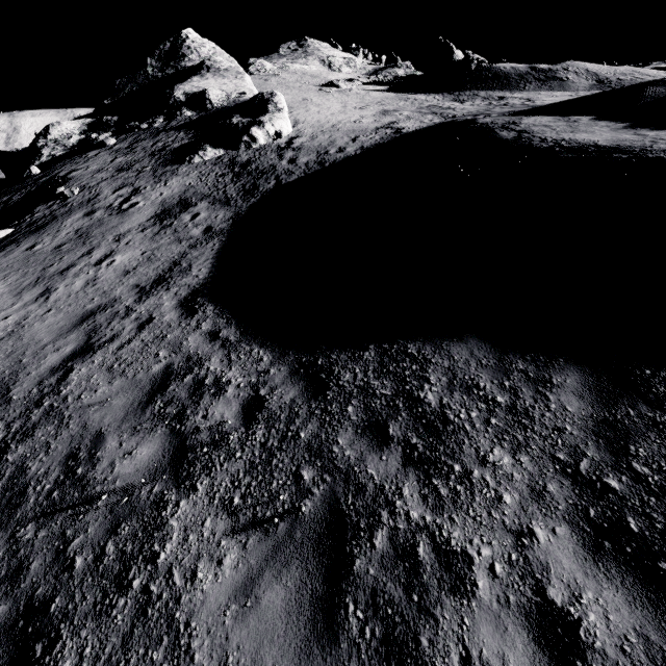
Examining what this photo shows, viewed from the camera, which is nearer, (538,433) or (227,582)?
(227,582)

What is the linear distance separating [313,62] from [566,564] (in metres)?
60.4

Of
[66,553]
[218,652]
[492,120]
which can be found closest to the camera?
[218,652]

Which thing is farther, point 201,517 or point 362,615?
point 201,517

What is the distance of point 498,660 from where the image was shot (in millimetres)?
2637

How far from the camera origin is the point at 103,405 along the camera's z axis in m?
5.61

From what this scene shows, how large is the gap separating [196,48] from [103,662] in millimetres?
56072

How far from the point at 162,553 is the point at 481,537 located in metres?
3.37

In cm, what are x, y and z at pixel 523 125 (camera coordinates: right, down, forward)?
(648, -705, 1130)

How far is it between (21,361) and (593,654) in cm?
998

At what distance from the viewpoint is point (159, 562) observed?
11.8ft

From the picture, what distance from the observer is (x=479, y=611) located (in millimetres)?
2863

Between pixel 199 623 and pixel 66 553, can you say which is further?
pixel 66 553

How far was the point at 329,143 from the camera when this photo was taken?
18.8 metres

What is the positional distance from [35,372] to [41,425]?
1774mm

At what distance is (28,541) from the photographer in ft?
13.4

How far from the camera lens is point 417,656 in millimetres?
2727

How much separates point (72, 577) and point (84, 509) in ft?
2.56

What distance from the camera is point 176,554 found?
3.62 meters

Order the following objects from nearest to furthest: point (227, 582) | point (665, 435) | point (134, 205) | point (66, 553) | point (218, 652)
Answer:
point (218, 652) → point (227, 582) → point (665, 435) → point (66, 553) → point (134, 205)

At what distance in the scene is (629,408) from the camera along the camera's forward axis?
391 centimetres

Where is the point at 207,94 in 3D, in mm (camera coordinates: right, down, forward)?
(-10979, -20910, 29156)

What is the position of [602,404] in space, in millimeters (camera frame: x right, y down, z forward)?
(3238, 858, 4008)
